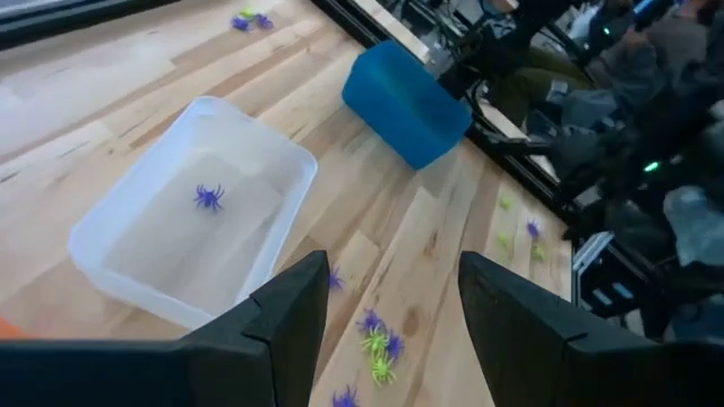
what correction lines the end effector up with the teal bin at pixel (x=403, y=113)? horizontal and vertical
Use a full sentence.
Getting the TCP in line with the teal bin takes 4.2 cm to the right and 0.3 cm up.
Do you know how far the fingertips are from the purple spider at pixel (x=207, y=197)? Use a full sentence.
Distance from the claw tips to the purple spider at pixel (x=207, y=197) is estimated at 29.7 cm.
In gripper-forward terms, how far away is the teal bin from the tips? Use a full sentence.
Projected onto the approach axis, the distance from the fingertips to the teal bin comes to 42.2 cm.
